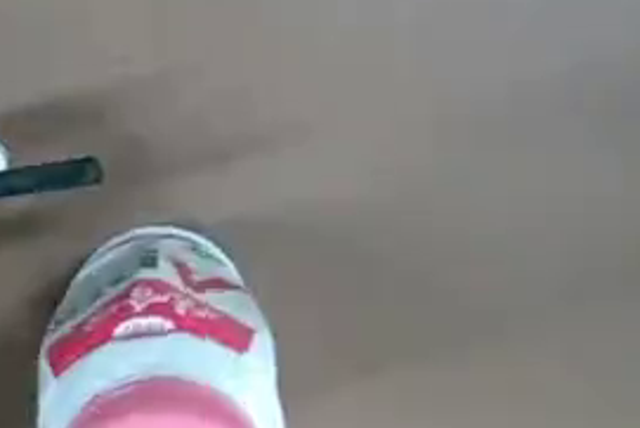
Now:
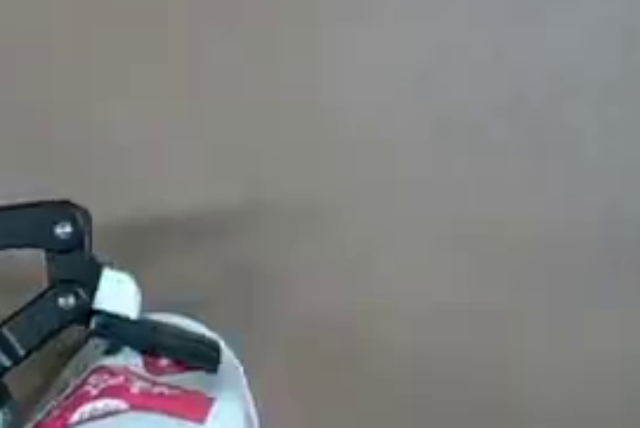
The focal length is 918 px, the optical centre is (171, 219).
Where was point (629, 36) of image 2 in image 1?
out of view
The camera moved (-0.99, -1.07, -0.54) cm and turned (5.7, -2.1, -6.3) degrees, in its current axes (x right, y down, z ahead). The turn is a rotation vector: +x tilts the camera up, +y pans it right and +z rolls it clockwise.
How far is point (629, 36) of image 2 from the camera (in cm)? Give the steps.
In image 1: out of view, so can't triangulate
Depth by eye ≈ 34.7 cm
